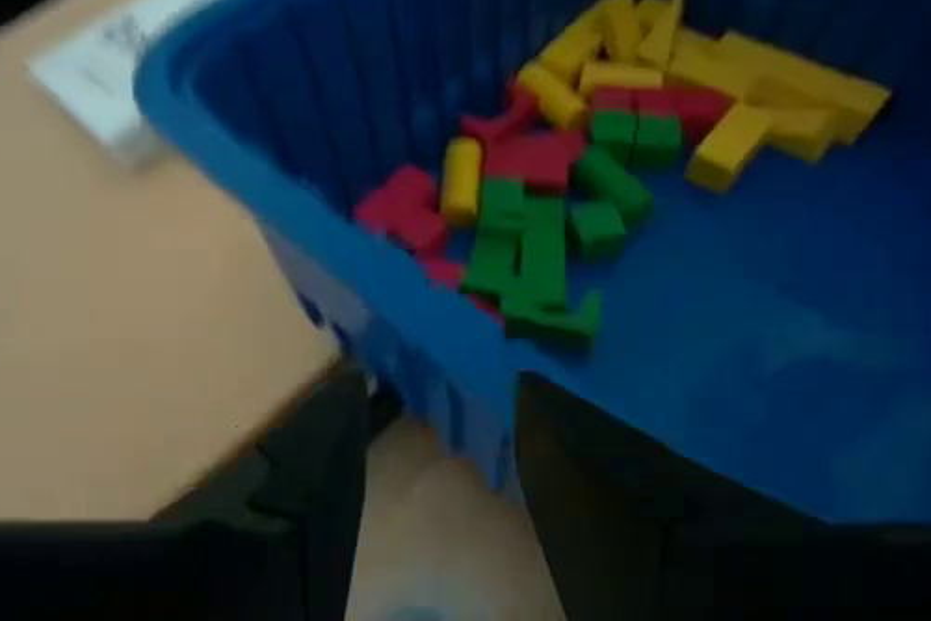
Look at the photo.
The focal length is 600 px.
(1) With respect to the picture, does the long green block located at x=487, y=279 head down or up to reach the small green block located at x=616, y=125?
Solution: up
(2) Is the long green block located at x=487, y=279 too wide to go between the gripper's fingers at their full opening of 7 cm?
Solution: No.
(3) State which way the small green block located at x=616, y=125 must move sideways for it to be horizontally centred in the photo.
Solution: left
